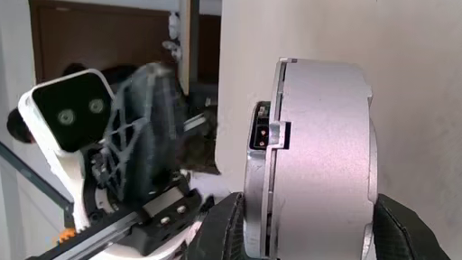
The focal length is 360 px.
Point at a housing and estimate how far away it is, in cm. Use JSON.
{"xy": [320, 187], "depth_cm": 8.5}
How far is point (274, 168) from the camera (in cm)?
8.6
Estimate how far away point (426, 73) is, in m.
0.149
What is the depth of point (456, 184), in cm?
13.5
